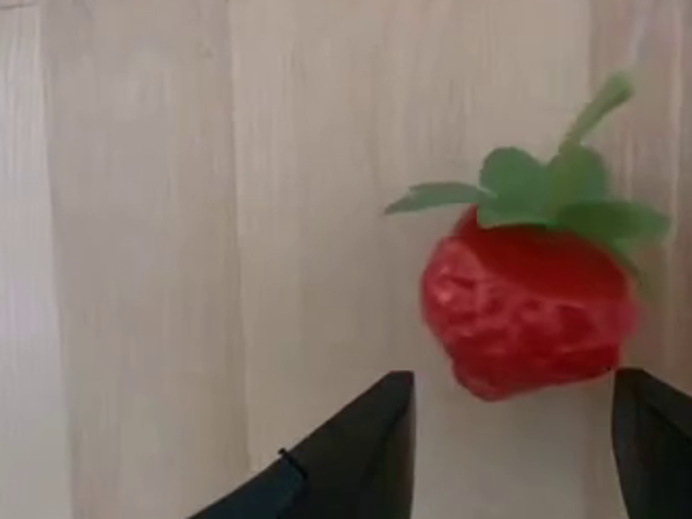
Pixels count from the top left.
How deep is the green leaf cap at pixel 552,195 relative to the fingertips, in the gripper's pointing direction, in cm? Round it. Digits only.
2
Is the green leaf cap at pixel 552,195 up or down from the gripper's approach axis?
up
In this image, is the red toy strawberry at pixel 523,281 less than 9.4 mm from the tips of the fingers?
no
